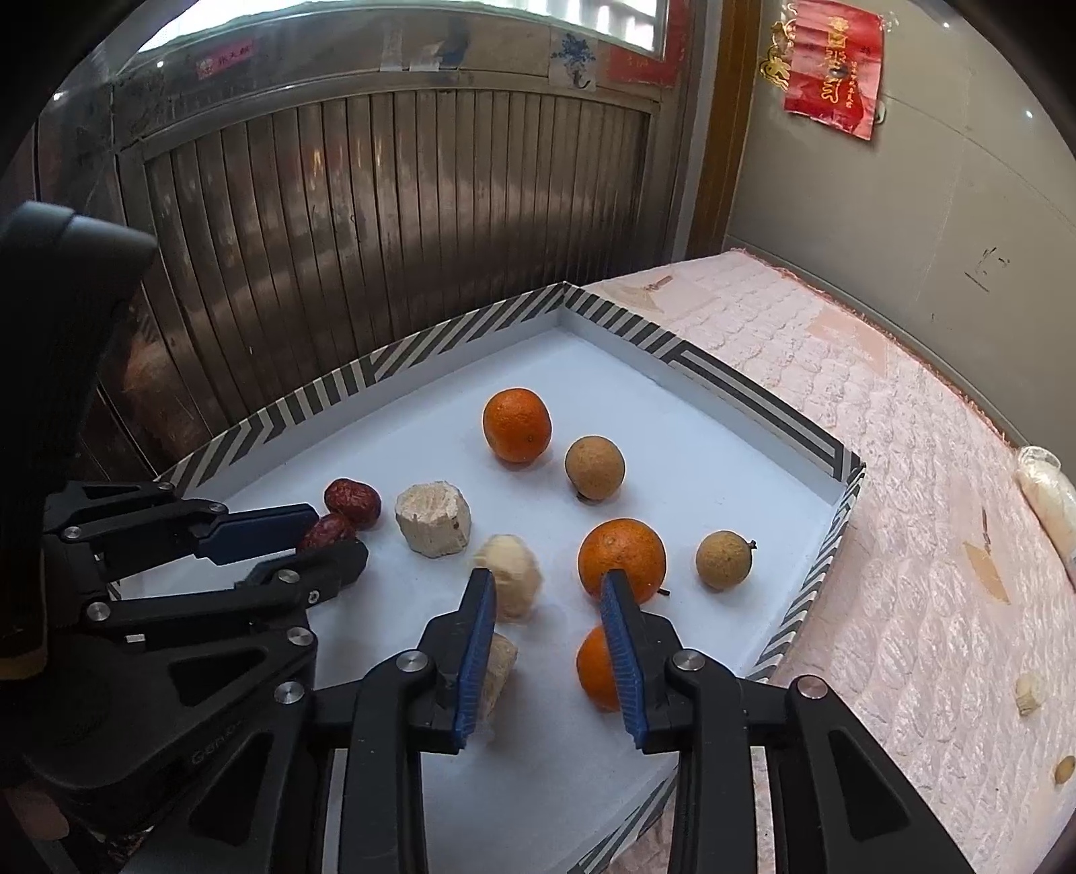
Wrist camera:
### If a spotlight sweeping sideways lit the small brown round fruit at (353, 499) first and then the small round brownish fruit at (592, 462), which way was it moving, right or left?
right

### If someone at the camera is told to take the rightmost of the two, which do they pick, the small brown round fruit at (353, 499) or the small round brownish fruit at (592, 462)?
the small round brownish fruit

